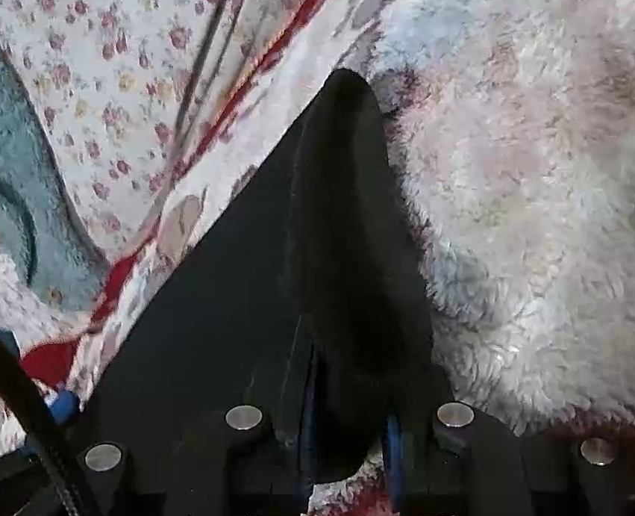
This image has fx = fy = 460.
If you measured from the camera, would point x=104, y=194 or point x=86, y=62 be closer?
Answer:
Point x=86, y=62 is nearer the lens.
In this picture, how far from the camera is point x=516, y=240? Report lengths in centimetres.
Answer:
Approximately 8.8 cm.
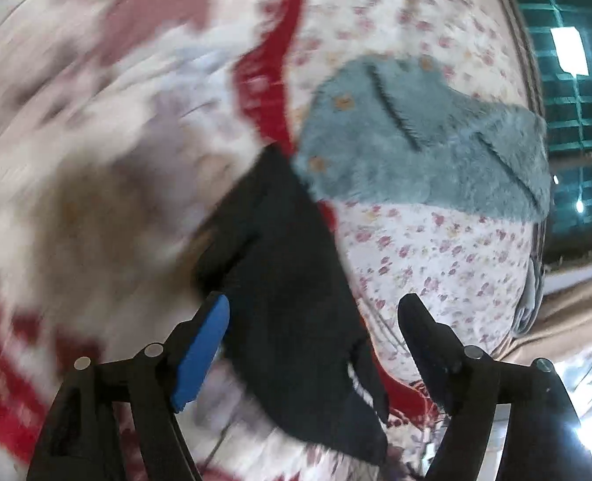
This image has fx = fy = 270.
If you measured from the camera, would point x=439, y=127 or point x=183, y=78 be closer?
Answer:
Point x=183, y=78 is nearer the lens.
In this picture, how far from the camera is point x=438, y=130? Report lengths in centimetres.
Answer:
Approximately 40.2 cm.
